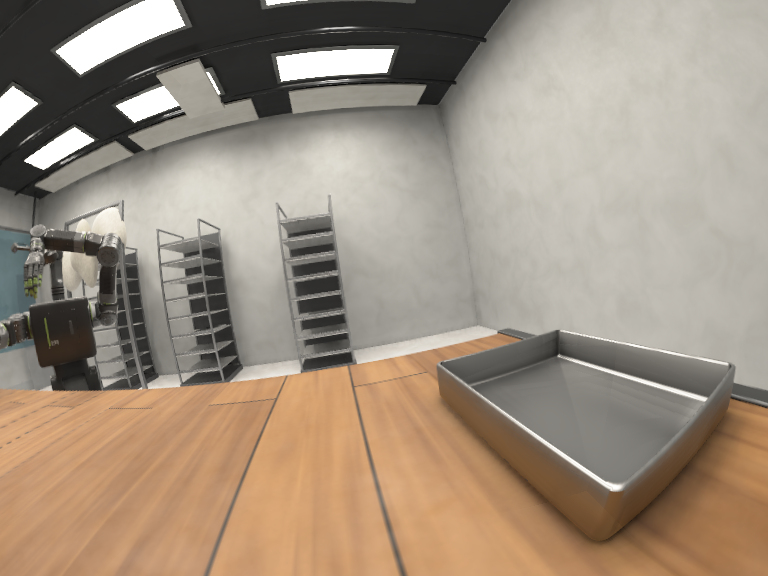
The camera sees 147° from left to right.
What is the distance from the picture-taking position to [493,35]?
2765mm

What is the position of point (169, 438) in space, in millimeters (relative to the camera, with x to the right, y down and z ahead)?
(-297, 208, 303)

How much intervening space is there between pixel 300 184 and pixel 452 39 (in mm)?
3224

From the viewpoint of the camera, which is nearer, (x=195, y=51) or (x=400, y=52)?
(x=195, y=51)

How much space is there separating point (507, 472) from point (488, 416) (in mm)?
56

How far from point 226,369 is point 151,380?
1.508 meters

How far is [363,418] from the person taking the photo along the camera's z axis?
0.355m

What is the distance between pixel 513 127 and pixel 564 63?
1.161 m

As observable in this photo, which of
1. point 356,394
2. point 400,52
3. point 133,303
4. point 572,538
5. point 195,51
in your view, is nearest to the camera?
point 572,538

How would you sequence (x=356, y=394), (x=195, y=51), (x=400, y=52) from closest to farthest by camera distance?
1. (x=356, y=394)
2. (x=195, y=51)
3. (x=400, y=52)

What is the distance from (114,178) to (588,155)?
7.338 metres

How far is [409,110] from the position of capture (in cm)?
481.6

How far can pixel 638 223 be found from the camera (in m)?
1.766

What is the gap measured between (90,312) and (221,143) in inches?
182.20

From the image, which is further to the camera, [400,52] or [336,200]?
[336,200]

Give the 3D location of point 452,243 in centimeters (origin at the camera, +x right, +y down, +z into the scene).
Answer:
(116.7, -75.8, 498.3)

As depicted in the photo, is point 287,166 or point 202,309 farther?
point 287,166

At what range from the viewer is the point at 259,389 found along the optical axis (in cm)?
50.5

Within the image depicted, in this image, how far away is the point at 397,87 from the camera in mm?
4077

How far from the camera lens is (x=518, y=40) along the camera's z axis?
94.58 inches

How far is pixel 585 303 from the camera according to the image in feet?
8.340

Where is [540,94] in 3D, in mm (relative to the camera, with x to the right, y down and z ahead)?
(1687, -2085, 2453)

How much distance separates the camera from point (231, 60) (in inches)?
107.46
